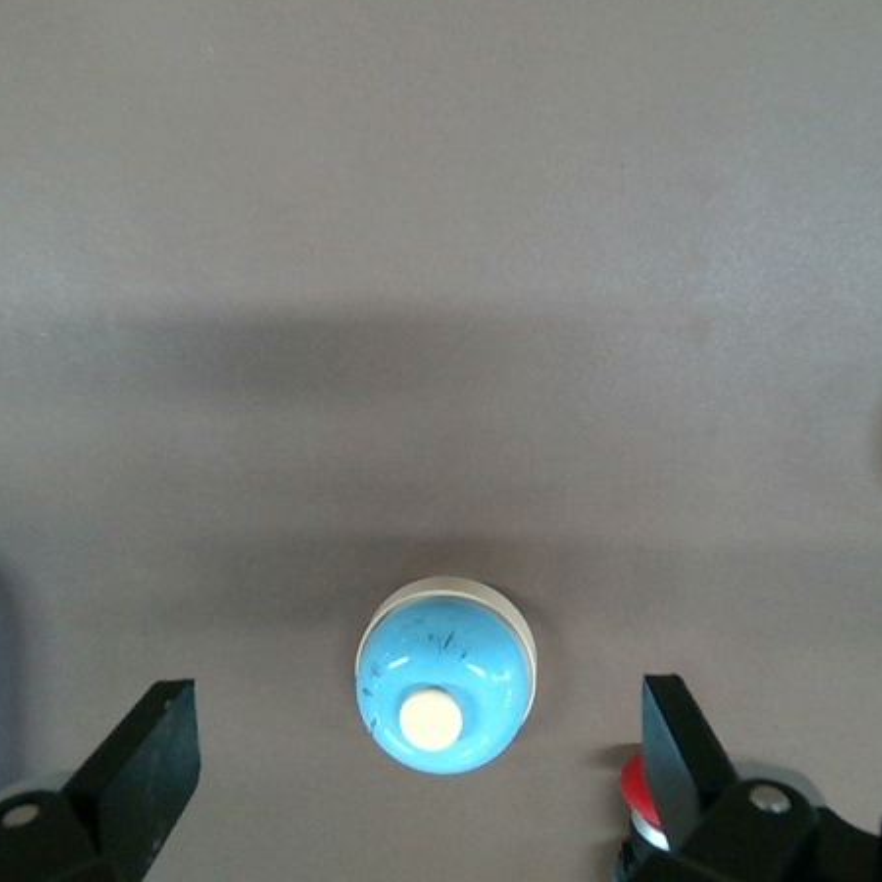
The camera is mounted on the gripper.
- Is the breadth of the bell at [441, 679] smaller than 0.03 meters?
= Nope
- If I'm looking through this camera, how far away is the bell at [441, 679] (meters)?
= 0.237
